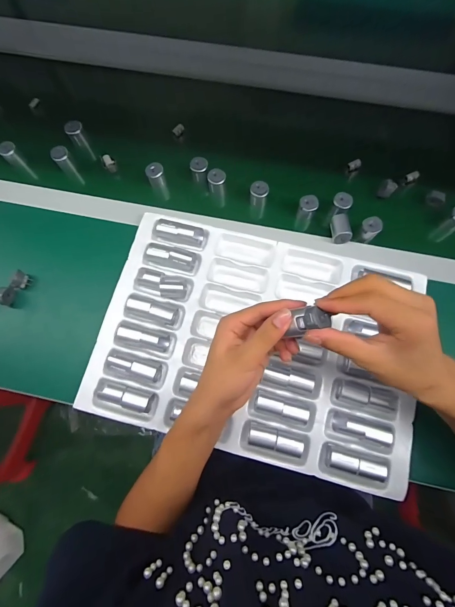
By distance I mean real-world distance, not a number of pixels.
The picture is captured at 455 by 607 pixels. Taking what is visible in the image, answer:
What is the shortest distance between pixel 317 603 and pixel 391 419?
25.1cm

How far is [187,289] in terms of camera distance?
47.5 cm

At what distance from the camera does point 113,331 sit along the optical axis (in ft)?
1.468

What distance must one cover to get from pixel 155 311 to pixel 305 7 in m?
2.372

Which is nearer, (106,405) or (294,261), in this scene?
(106,405)

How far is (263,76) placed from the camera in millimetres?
634

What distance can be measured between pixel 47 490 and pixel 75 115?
1174 mm

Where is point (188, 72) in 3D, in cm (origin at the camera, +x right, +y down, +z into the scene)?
(-8.2, -48.3, 63.3)

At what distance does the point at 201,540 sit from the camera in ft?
1.067

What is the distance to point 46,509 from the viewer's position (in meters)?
1.051

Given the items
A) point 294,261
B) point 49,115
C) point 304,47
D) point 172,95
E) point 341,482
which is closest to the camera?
point 341,482

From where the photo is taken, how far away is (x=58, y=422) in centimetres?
106.7

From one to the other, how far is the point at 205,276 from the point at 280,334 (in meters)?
0.212

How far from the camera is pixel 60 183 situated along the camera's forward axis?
0.612 metres

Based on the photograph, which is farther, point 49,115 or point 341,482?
point 49,115

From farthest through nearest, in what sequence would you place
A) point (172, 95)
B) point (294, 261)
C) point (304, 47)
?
1. point (304, 47)
2. point (172, 95)
3. point (294, 261)

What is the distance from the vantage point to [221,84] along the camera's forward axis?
647 mm

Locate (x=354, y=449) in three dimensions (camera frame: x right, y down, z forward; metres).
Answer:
(0.167, 0.191, 0.396)

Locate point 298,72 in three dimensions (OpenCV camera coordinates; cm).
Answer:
(14.5, -47.0, 61.7)

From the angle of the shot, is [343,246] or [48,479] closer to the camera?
[343,246]

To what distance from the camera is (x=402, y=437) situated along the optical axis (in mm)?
406

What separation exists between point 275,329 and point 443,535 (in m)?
0.376

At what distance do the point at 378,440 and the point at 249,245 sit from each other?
33.5 cm
